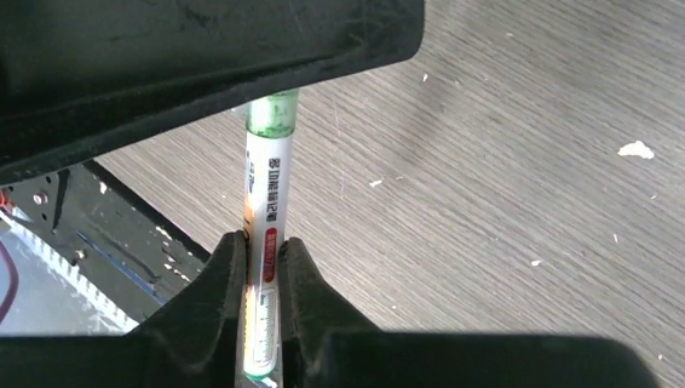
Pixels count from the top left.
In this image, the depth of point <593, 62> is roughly 20.2 centimeters.
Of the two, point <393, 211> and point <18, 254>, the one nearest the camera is point <393, 211>.
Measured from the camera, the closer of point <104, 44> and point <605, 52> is point <104, 44>.
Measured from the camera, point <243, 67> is 8.0 centimeters away.
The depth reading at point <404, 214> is 26.2 centimeters.
